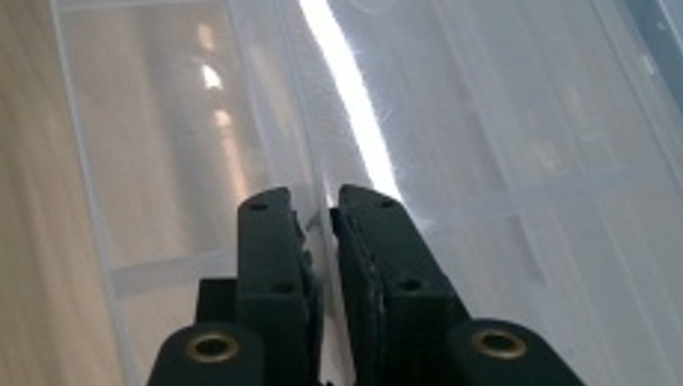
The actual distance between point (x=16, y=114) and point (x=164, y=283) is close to eleven centimetres.
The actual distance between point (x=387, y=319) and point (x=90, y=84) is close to twenty-four centimetres.
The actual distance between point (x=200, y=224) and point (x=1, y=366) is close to ten centimetres.
